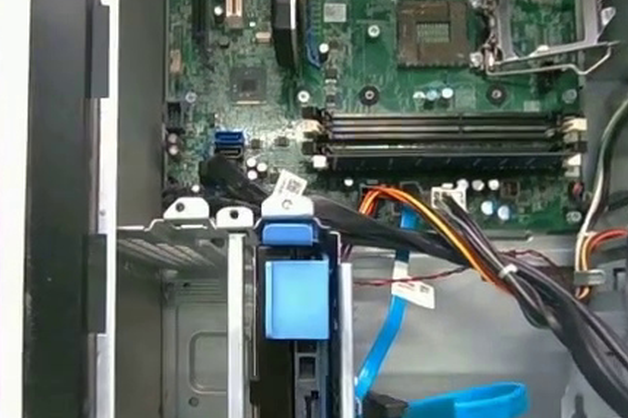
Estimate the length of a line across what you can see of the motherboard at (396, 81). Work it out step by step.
Physical size: about 24.3 cm
Opposite edges: (168, 81), (580, 81)
Size in the image = 580 - 168 = 412 px
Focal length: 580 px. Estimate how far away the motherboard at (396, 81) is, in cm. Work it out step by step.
Distance = focal length * physical size / size in the image = 580 * 24.3 / 412 = 34.2 cm
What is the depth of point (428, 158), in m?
0.310
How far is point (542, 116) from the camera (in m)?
0.332
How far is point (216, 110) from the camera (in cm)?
34.0
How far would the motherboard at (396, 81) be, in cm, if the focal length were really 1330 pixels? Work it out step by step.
Distance = focal length * physical size / size in the image = 1330 * 24.3 / 412 = 78.4 cm
